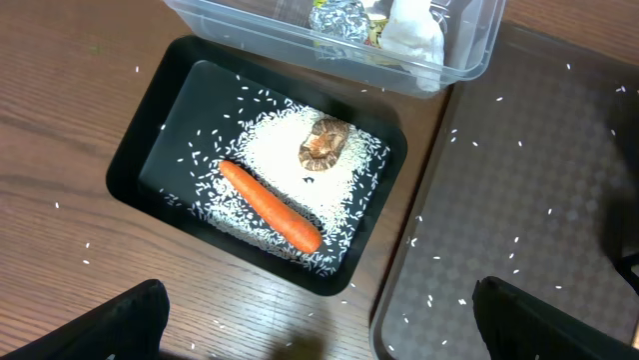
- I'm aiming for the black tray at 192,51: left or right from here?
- left
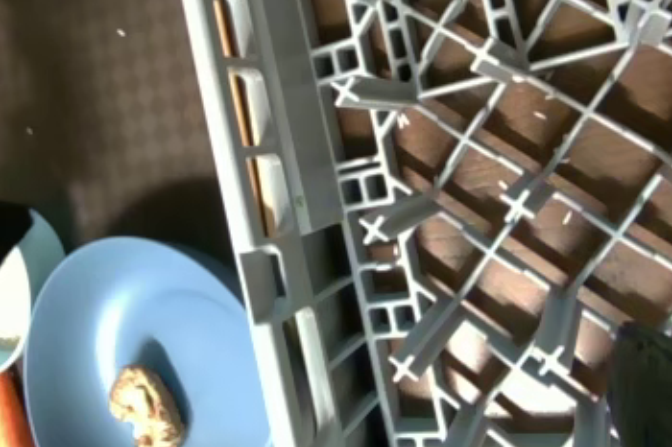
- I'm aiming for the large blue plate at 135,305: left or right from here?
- left
